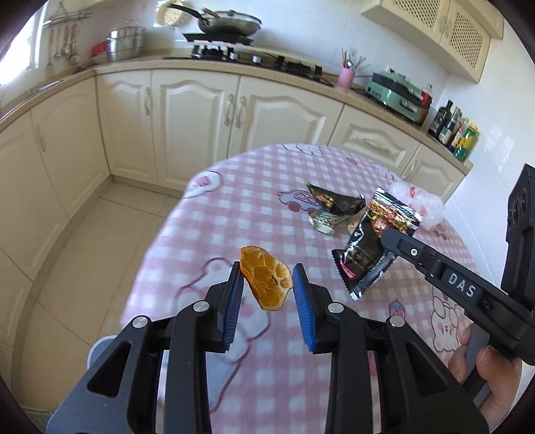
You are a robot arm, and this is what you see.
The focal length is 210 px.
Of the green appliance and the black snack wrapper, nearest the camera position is the black snack wrapper.
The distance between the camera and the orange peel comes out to eleven centimetres.
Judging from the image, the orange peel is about four centimetres long.
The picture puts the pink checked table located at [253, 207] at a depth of twenty-four centimetres.
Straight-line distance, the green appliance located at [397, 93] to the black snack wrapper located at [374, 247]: ninety-four centimetres.
